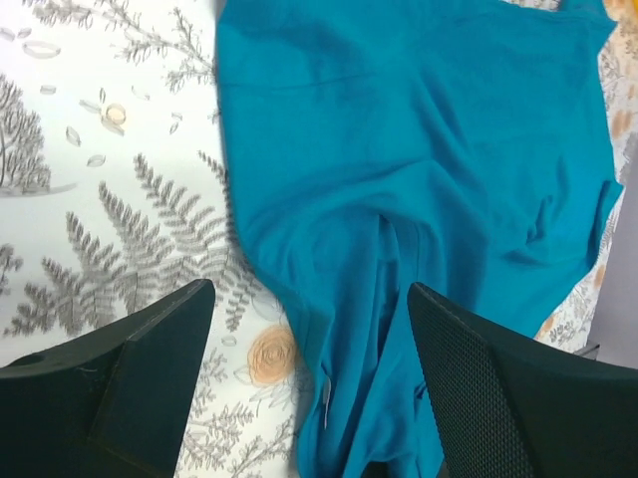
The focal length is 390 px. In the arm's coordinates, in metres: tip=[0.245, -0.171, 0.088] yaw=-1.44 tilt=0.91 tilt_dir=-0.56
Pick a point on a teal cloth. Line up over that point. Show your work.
Teal cloth: at (415, 139)
Spot straight below the gripper: (219, 252)
Gap right in the image ≈ 0.144 m
Gap up in the image ≈ 0.060 m
Image right, in the arm's axes = (cos(yaw), sin(yaw)) = (cos(-1.44), sin(-1.44)) = (0.130, -0.991)
Image up, in the arm's axes = (-sin(yaw), cos(yaw)) = (0.991, 0.130)
Move = gap right × image right + gap up × image up = 0.144 × (0.130, -0.991) + 0.060 × (0.991, 0.130) = (0.078, -0.135) m
Target = tip + move = (0.245, -0.171) + (0.078, -0.135) = (0.323, -0.306) m
Distance to move = √(0.078² + (-0.135)²) = 0.156 m
Lined up before moving (within 0.02 m)? 0.156 ≥ 0.02, so no
